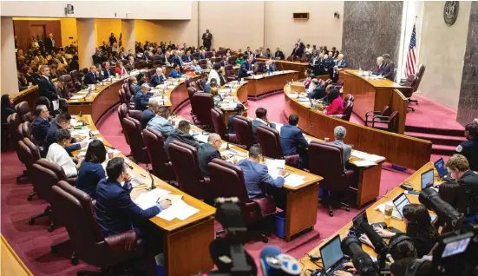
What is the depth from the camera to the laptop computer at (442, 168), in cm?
560.5
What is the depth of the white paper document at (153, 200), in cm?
459.8
